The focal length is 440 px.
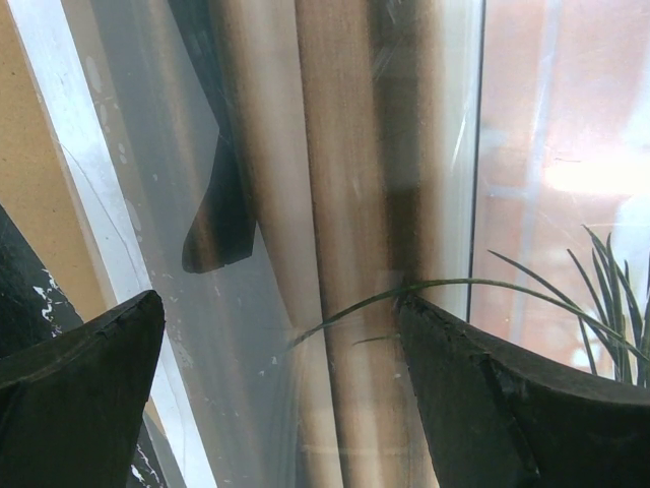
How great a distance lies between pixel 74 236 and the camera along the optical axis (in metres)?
0.156

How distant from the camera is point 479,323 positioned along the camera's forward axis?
0.153 m

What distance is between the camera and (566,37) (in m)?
0.112

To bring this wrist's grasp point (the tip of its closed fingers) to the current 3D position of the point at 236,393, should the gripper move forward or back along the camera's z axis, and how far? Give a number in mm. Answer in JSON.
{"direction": "forward", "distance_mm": 37}

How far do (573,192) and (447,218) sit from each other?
0.034 meters

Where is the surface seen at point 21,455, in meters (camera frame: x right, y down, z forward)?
(-0.049, 0.034, 0.066)

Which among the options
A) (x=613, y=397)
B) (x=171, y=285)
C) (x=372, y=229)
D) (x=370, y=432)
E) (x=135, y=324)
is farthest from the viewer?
(x=370, y=432)

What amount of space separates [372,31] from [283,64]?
0.025 metres

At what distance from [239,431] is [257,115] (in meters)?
0.142

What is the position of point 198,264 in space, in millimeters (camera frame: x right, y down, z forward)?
(-46, 8, 157)

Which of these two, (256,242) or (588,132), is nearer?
(588,132)

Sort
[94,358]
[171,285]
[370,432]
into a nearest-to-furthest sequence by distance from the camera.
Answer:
[94,358], [171,285], [370,432]

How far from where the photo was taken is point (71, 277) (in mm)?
165

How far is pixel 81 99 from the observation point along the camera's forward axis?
133mm

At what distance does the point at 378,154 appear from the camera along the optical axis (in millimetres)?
130

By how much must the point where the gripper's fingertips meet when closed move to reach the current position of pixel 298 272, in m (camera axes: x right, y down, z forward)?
(0.006, -0.009, 0.005)

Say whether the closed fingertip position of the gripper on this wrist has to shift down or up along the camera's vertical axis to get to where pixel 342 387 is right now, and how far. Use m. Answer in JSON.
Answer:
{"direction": "down", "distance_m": 0.038}

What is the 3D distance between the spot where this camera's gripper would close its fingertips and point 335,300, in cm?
2.0

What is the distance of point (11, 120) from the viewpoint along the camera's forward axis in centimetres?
13.8

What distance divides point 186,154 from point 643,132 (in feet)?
0.420

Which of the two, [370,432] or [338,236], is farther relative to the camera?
[370,432]

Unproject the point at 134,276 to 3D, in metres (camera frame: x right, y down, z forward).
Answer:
(-0.073, 0.012, 0.163)

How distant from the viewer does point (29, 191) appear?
5.89 inches

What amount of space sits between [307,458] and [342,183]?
132 millimetres

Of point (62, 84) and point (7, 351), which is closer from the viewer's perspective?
point (62, 84)

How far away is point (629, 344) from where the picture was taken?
0.494 feet

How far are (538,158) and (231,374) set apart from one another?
13.7cm
